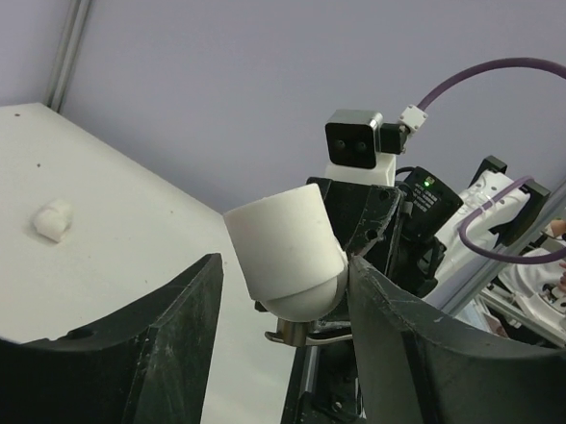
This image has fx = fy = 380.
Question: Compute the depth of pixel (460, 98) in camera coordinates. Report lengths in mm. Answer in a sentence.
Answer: Pixel (460, 98) lies at roughly 708 mm from the camera.

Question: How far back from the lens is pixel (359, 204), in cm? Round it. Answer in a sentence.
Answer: Pixel (359, 204) lies at roughly 28 cm from the camera.

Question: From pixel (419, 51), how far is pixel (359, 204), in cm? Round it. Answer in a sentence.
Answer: The vector from pixel (419, 51) to pixel (359, 204) has a length of 54 cm.

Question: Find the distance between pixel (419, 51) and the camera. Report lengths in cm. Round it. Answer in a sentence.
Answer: Looking through the camera, pixel (419, 51) is about 69 cm away.

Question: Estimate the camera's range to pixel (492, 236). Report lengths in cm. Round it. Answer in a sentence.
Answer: Pixel (492, 236) appears at a camera distance of 51 cm.

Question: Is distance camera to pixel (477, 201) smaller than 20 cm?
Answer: no

